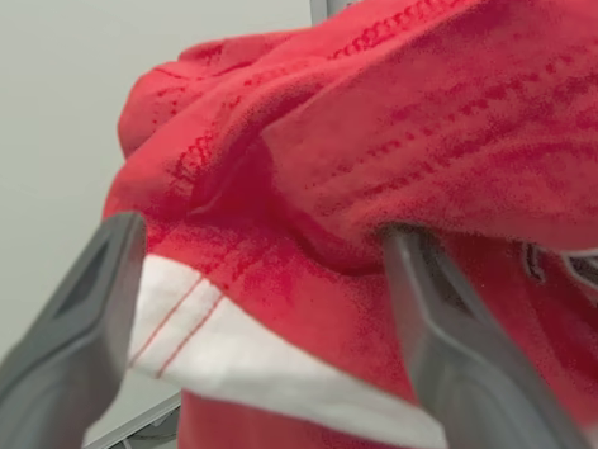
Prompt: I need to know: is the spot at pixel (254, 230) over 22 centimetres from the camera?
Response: Nope

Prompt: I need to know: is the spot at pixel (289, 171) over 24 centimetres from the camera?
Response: Nope

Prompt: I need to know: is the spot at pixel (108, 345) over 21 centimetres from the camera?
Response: Nope

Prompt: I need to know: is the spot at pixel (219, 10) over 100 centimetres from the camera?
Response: Nope

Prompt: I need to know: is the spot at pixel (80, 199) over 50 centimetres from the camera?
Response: Yep

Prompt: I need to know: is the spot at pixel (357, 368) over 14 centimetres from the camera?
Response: Nope

